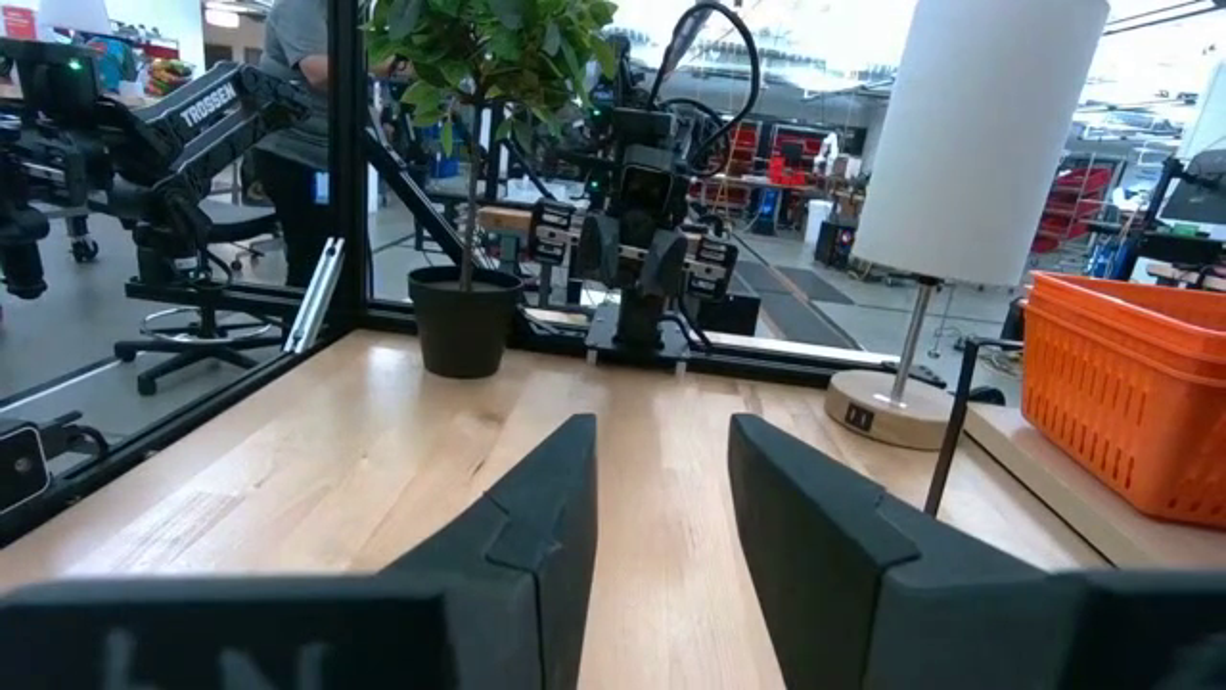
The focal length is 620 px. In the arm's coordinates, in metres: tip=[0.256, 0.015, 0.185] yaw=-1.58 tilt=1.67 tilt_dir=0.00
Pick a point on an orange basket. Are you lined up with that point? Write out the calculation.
Orange basket: at (1125, 342)
Going straight down, the gripper lands: below the picture
Gap right in the picture ≈ 0.183 m
Gap up in the picture ≈ 0.123 m
Picture right, in the arm's axes = (cos(yaw), sin(yaw)) = (cos(-1.58), sin(-1.58)) = (-0.009, -1.000)
Picture up, in the arm's axes = (-sin(yaw), cos(yaw)) = (1.000, -0.009)
Move = gap right × picture right + gap up × picture up = 0.183 × (-0.009, -1.000) + 0.123 × (1.000, -0.009) = (0.121, -0.184) m
Target = tip + move = (0.256, 0.015) + (0.121, -0.184) = (0.377, -0.169) m
Length of the move = √(0.121² + (-0.184)²) = 0.220 m
Lined up (within 0.02 m)? 0.220 ≥ 0.02, so no
